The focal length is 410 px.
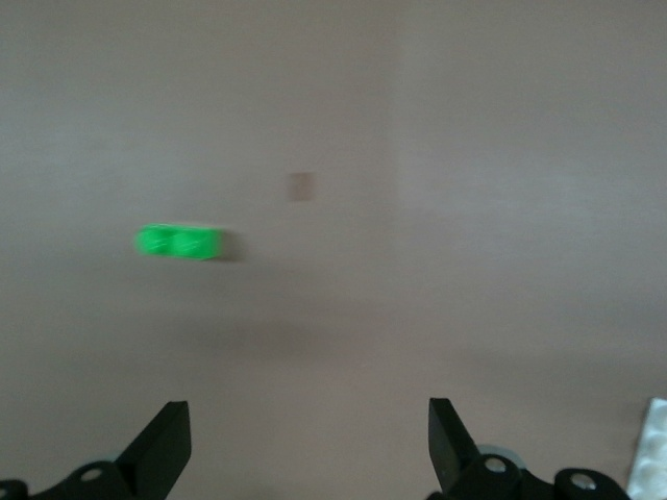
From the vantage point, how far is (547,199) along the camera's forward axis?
1.346ft

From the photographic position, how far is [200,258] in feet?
1.433

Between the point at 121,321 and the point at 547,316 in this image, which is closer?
the point at 547,316

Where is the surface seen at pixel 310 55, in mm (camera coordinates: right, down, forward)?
(-28, -206, 416)

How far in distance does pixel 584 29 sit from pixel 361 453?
49.4 centimetres

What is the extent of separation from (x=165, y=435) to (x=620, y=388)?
1.514ft

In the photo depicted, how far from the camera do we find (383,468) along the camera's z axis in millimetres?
438

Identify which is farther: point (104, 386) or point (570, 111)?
point (104, 386)

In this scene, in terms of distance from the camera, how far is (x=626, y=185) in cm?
40.4

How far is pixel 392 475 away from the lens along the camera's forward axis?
43.8 centimetres

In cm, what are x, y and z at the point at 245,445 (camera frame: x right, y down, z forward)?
(-10.2, 21.2, 44.6)

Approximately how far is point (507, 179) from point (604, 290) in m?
0.152

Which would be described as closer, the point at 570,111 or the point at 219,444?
the point at 570,111

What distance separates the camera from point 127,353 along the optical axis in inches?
17.64

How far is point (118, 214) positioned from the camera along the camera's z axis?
1.441 feet

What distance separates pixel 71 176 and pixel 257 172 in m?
0.208

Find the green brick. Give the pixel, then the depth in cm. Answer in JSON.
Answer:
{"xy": [179, 242], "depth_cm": 39.2}

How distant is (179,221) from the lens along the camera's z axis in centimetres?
43.6
